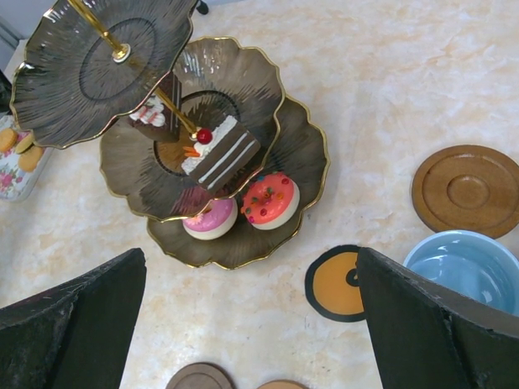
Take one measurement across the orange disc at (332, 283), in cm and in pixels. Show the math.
Real span ≈ 7.6 cm
Endpoints: (330, 249), (336, 320)
Apparent span = √((336 − 330)² + (320 − 249)²) = 71 px
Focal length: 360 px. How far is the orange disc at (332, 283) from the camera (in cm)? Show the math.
Distance = focal length × real span ÷ apparent span = 360 × 7.6 ÷ 71 = 38.5 cm
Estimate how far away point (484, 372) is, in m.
0.067
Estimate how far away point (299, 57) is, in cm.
53.9
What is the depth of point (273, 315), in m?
0.399
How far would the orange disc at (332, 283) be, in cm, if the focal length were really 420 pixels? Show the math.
Distance = focal length × real span ÷ apparent span = 420 × 7.6 ÷ 71 = 45.0 cm
